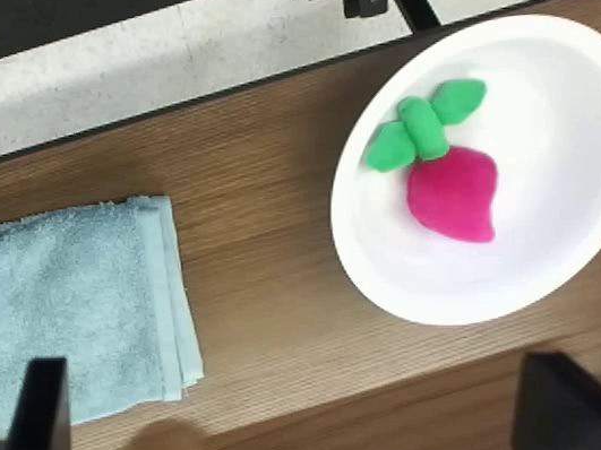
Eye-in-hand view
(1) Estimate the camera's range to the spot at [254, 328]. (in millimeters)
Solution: about 646 mm
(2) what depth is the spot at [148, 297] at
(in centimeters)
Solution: about 55.8 cm
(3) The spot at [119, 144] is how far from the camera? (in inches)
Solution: about 20.9 in
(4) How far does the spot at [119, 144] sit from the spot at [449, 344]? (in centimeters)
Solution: about 33.8 cm
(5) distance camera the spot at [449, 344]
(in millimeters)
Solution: about 716 mm
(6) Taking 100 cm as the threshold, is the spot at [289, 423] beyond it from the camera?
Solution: no
